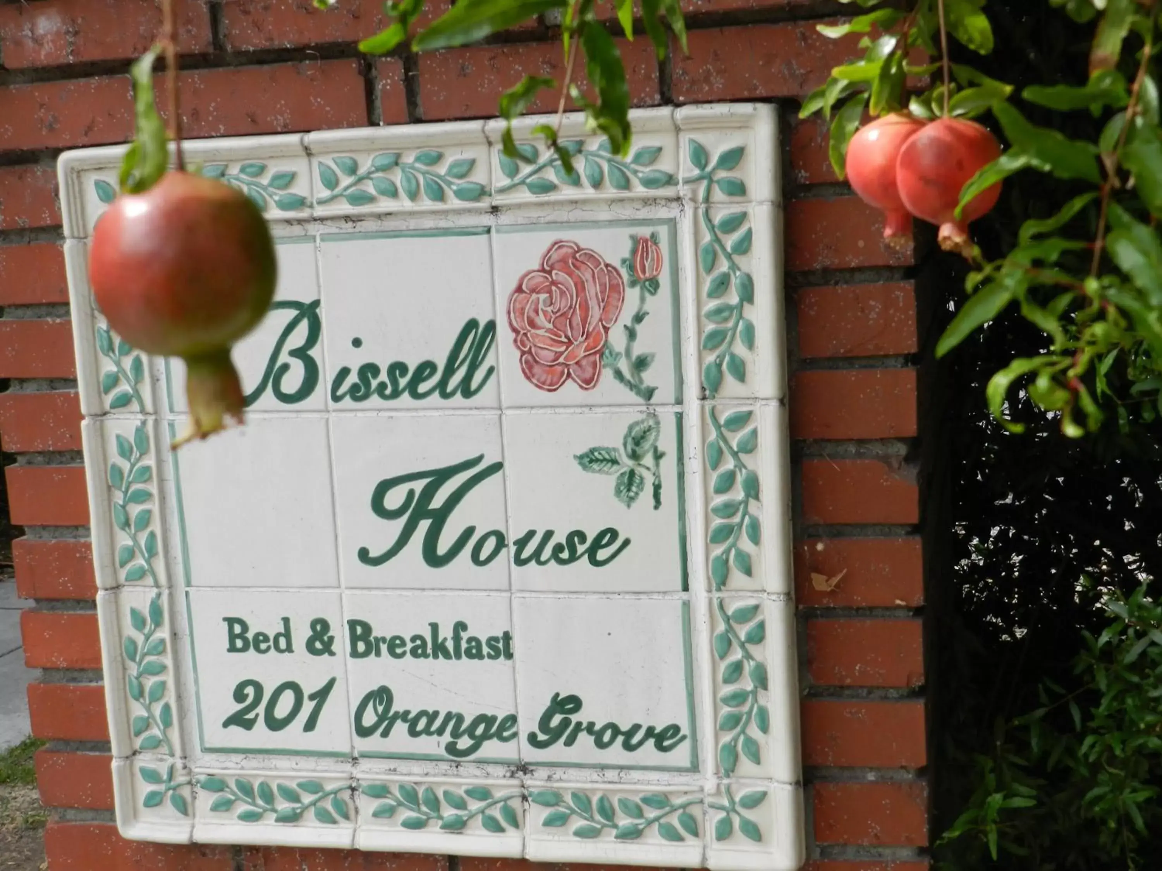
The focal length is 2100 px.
Operator: How long is the red pomegranate at pixel (x=186, y=283) at its longest point?
(A) 10.6 cm (B) 5.0 cm
Robot: (A) 10.6 cm
Operator: Tell me how far into the scene the green leaf at pixel (x=144, y=130) sits, measured from the camera.
(A) 127.7 cm (B) 191.1 cm (C) 85.3 cm (D) 57.0 cm
Robot: (C) 85.3 cm
Operator: Tell me how long the brick at pixel (x=506, y=69) is, end to end.
(A) 39.3 cm (B) 18.3 cm
Robot: (B) 18.3 cm
Operator: Please identify which of the twig at pixel (x=1118, y=153) and the red pomegranate at pixel (x=186, y=283) is nearest the camera.
(A) the red pomegranate (B) the twig
Robot: (A) the red pomegranate
Operator: Find the true width of the twig at pixel (x=1118, y=153).
Robot: 0.4 cm
